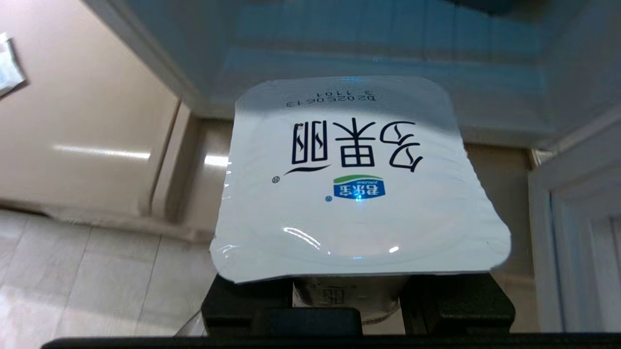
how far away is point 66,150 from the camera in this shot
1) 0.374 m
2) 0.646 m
1) 0.374 m
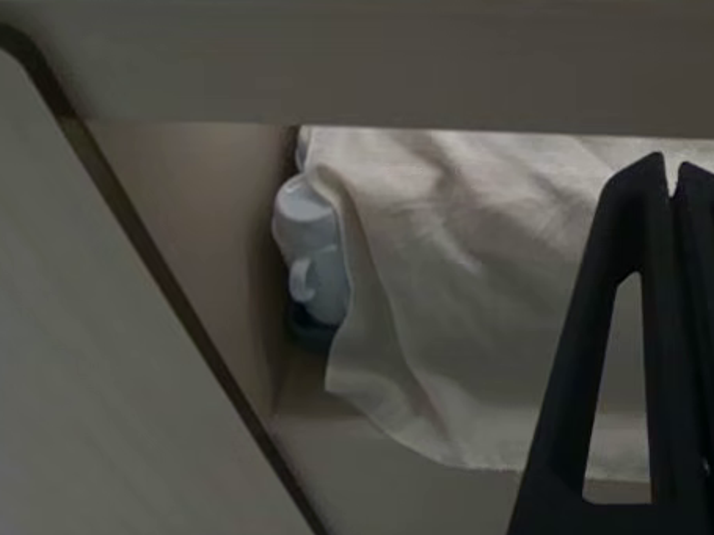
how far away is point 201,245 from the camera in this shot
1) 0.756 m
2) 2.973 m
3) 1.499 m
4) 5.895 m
1) 0.756 m
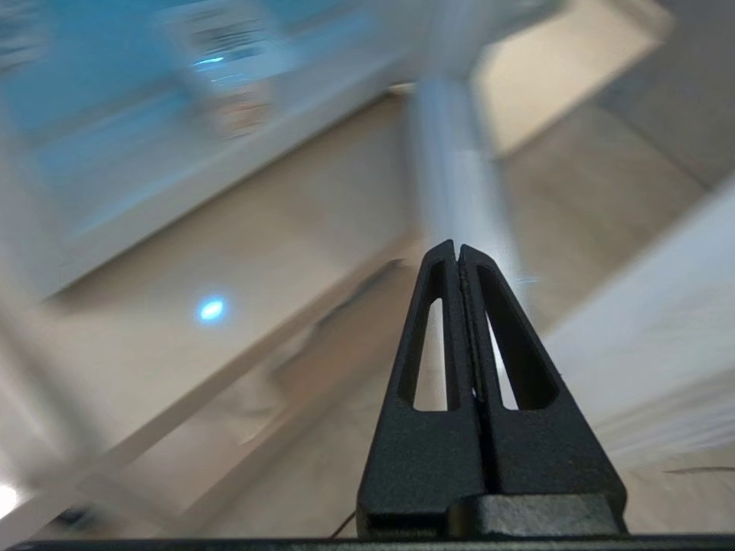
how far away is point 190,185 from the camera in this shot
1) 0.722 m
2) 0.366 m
2) 0.366 m
